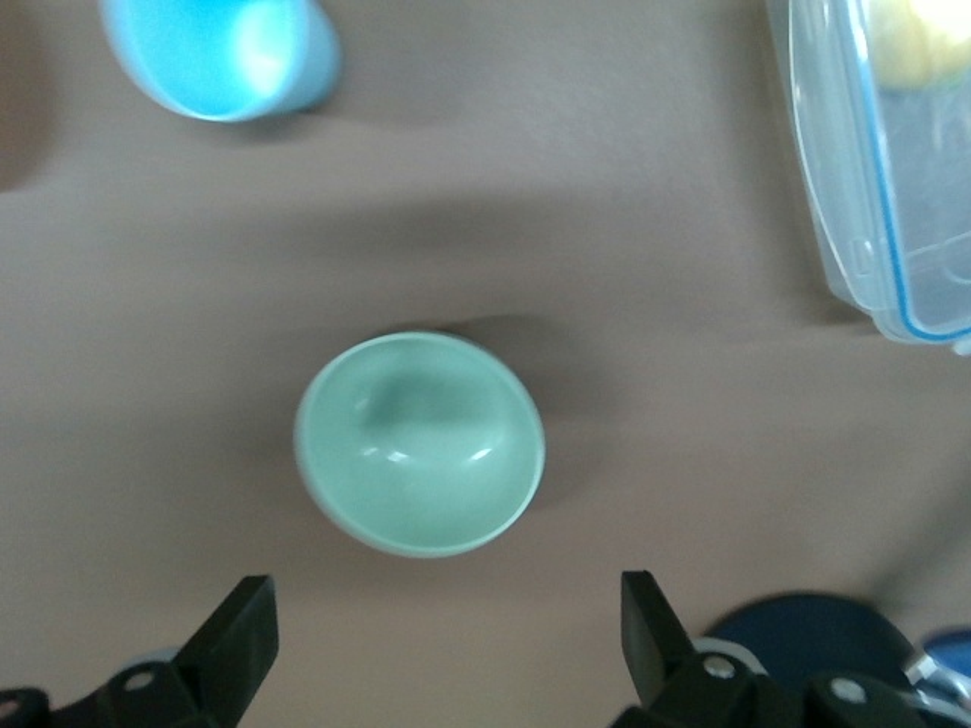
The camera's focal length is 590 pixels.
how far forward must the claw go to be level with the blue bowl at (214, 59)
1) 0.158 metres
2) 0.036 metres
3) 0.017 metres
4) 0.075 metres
1
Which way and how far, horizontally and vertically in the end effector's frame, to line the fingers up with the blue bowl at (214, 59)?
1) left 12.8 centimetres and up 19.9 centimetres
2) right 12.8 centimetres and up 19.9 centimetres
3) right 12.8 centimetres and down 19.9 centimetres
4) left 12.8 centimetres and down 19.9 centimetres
1
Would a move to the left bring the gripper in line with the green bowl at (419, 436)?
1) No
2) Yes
2
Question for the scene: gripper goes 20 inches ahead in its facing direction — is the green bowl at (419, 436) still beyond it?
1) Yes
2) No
2
